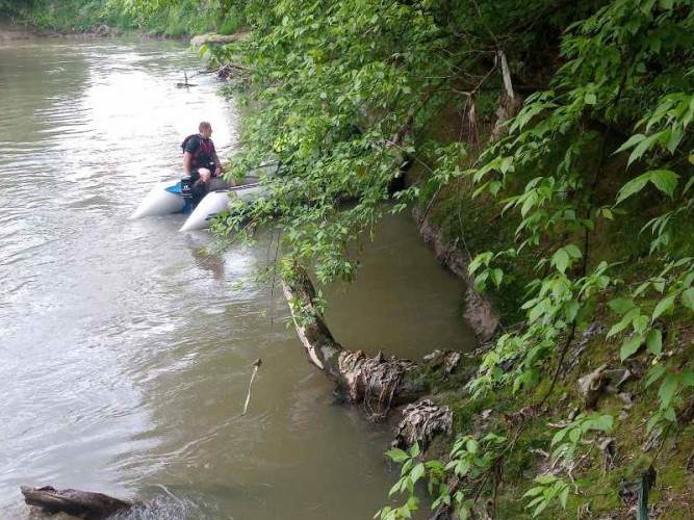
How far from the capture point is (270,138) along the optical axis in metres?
6.10

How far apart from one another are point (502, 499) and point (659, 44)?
2.42 m

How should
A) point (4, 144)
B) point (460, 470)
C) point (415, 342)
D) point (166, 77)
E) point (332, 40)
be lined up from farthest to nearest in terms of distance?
point (166, 77) → point (4, 144) → point (415, 342) → point (332, 40) → point (460, 470)

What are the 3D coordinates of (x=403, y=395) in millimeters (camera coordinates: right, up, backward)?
(409, -988, -5586)

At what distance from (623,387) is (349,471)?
6.35 ft

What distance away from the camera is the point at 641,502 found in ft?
8.38

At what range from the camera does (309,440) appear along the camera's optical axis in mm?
5551

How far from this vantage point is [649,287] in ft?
8.86

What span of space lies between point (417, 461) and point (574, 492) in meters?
1.55

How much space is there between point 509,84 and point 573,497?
2809 mm

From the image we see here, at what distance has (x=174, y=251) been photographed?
997 cm

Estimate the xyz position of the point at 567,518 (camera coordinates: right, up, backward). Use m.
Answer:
(1.02, -1.20, -3.56)

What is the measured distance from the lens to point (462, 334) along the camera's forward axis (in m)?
6.82

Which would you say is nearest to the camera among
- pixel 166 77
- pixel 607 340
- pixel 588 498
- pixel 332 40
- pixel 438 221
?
pixel 588 498

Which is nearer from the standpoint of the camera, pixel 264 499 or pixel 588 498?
pixel 588 498

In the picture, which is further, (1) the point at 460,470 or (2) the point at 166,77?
(2) the point at 166,77

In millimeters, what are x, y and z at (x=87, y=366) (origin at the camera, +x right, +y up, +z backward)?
(-2357, -970, -6984)

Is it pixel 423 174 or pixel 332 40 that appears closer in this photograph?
pixel 332 40

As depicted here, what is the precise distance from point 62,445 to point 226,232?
80.8 inches

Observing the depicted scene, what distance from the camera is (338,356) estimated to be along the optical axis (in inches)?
238

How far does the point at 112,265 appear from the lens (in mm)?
9516

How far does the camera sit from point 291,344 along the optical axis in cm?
697

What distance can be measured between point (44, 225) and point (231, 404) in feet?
20.9
